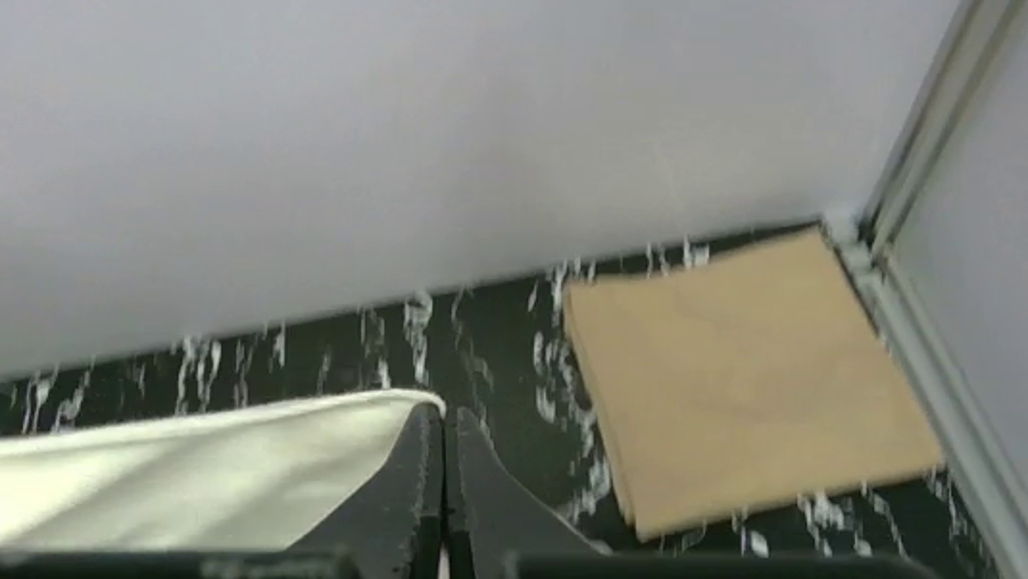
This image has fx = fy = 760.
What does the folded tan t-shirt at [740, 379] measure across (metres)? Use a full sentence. For the folded tan t-shirt at [740, 379], the width is 0.226 meters.
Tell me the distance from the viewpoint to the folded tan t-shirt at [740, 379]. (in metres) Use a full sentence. In this image, the depth of the folded tan t-shirt at [740, 379] is roughly 0.580 meters.
